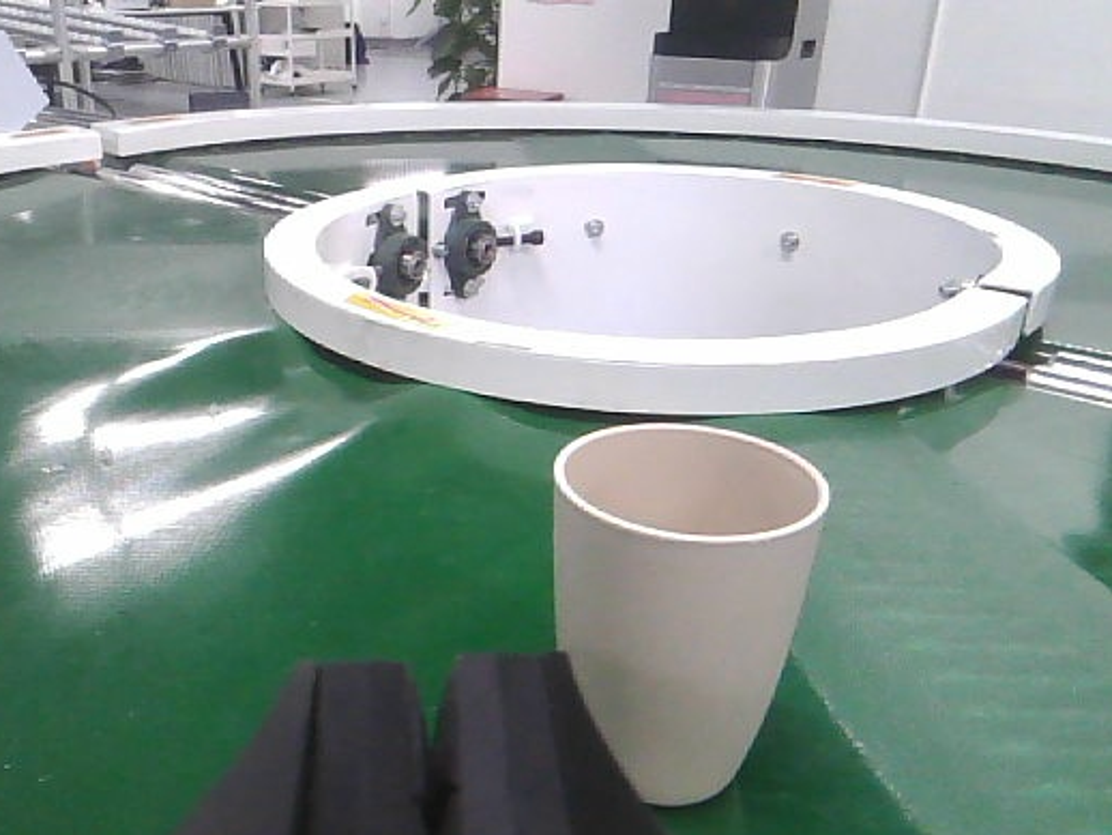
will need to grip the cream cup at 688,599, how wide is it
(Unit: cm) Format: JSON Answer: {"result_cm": 6.9}
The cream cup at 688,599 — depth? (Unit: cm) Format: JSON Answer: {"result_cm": 28.4}
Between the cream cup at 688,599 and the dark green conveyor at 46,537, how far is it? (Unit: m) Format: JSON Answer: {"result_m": 0.305}
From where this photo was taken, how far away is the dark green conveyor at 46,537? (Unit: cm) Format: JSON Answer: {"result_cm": 47.4}
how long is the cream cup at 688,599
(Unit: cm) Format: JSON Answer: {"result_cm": 11.7}
